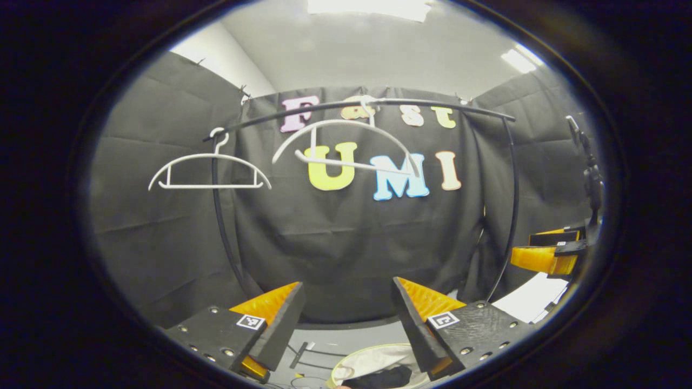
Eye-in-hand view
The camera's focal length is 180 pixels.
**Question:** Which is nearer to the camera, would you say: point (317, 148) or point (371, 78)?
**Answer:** point (317, 148)

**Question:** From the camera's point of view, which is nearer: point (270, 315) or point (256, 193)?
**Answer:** point (270, 315)

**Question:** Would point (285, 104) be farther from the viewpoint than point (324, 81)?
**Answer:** no

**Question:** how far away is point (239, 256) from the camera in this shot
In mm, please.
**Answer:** 911

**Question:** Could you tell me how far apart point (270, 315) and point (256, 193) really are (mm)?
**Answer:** 999

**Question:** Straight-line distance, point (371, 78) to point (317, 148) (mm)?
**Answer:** 2046

